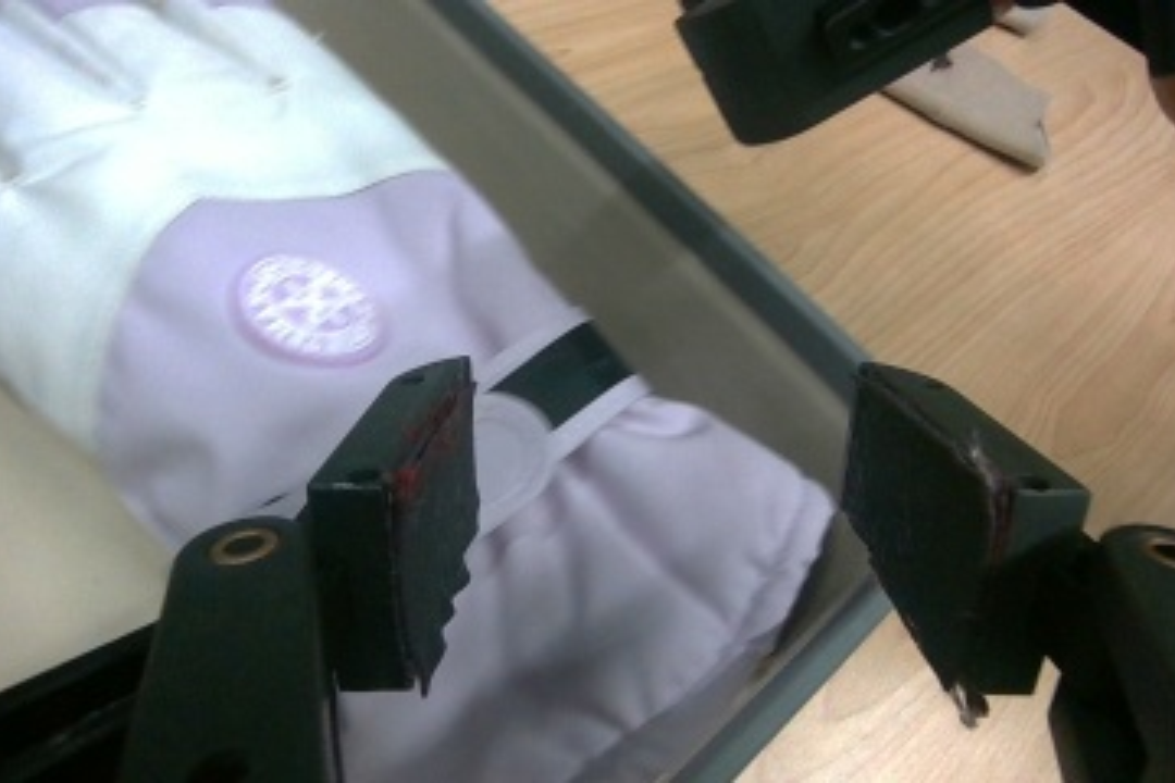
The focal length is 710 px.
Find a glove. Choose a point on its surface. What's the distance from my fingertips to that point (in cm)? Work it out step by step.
Where the fingertips would meet: pixel (657, 439), depth ≈ 11.4 cm
Glove: pixel (200, 246), depth ≈ 14.1 cm
Forward = object depth − fingertip depth = 14.1 − 11.4 = 2.7 cm
Right of the fingertips ≈ -8.9 cm
Down from the fingertips ≈ -3.7 cm
Total distance = √(forward² + right² + down²) = √(2.7² + (-8.9)² + (-3.7)²) = 10.0 cm
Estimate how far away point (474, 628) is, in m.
0.126
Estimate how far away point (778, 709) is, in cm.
11.2
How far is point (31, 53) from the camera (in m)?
0.155
